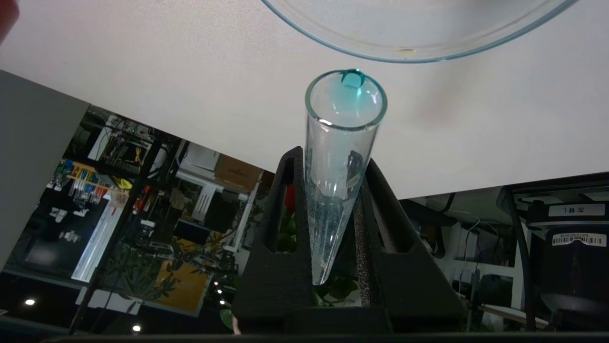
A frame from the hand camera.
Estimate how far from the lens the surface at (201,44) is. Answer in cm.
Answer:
around 20.6 centimeters
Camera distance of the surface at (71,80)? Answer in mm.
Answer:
around 358 millimeters
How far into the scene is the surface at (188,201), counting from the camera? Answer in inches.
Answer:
around 109.9 inches
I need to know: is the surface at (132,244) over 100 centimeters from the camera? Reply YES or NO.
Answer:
YES
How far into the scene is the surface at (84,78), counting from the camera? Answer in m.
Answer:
around 0.341 meters
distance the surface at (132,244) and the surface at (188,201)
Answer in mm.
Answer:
around 595 millimeters
